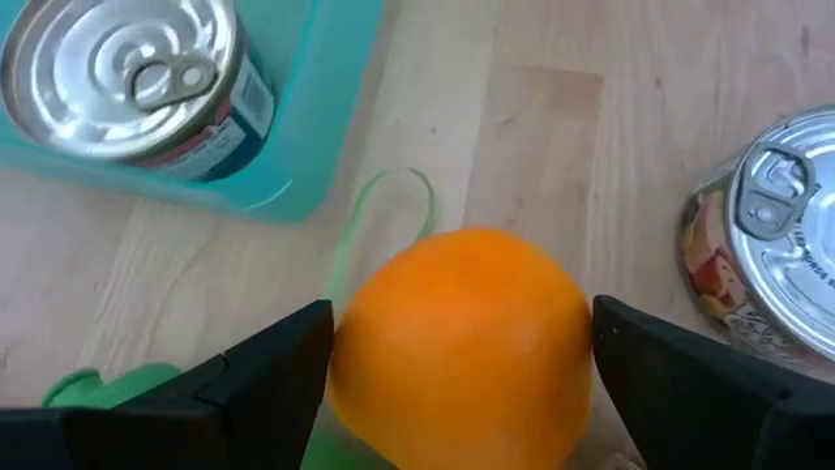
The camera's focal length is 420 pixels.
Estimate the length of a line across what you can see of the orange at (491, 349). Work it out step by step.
Real size ≈ 6.3 cm
Opposite edges: (334, 349), (590, 349)
Size in pixels = 590 - 334 = 256 px
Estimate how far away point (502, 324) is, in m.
0.093
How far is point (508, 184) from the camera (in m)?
0.168
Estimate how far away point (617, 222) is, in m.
0.162
